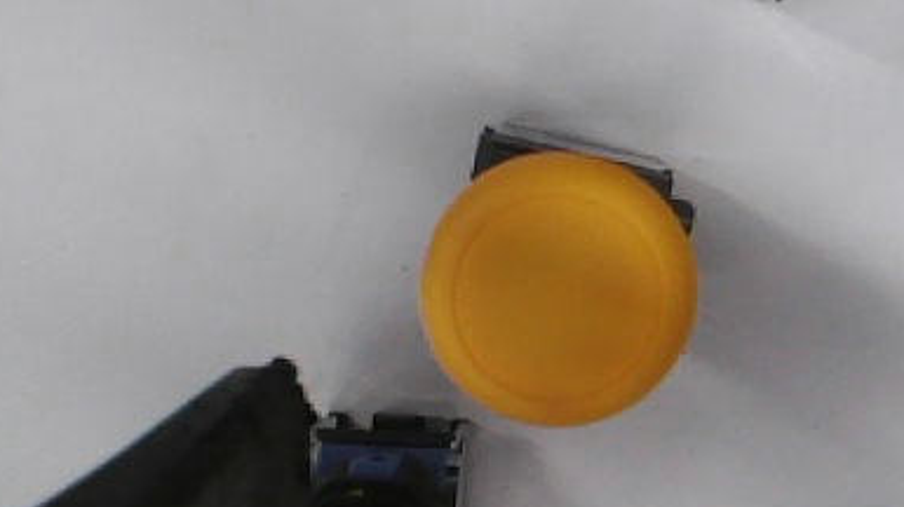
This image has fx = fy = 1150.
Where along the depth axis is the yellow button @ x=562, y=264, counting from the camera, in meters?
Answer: about 0.158 m
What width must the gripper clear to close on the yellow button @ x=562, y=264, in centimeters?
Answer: about 3.8 cm
